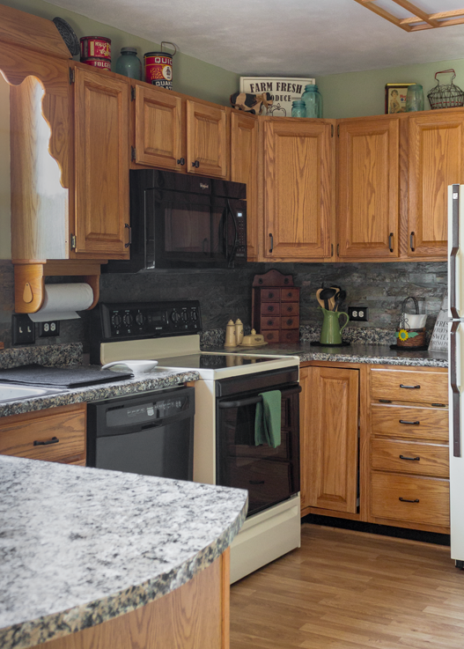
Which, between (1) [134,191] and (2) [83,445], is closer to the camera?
(2) [83,445]

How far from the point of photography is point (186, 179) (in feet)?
11.6

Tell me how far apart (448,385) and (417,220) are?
0.97 meters

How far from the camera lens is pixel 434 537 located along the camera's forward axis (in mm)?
3824

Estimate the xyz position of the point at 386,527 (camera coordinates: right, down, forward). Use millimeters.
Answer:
(777, 1025, 3971)

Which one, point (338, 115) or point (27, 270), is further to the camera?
point (338, 115)

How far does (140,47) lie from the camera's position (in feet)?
12.5

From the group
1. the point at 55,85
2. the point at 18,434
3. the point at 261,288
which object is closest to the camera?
the point at 18,434

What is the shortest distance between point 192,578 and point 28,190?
237 cm

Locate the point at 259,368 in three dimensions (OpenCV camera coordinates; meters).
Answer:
(0.12, 0.20, 3.50)

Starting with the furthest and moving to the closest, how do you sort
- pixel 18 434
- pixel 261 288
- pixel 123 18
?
pixel 261 288, pixel 123 18, pixel 18 434

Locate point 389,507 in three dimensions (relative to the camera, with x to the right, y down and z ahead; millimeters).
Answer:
(775, 900, 3873)

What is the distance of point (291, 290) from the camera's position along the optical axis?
456 centimetres

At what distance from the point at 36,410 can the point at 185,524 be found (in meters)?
1.48

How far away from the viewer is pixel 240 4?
131 inches

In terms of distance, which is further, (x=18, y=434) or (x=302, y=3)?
(x=302, y=3)

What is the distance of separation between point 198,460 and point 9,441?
1039 millimetres

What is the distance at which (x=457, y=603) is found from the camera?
122 inches

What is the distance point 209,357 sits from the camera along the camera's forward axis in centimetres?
375

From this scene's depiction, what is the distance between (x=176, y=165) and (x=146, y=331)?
2.52 ft

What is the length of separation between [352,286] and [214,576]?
3540 mm

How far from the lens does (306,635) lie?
2821mm

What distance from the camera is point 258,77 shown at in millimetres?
4488
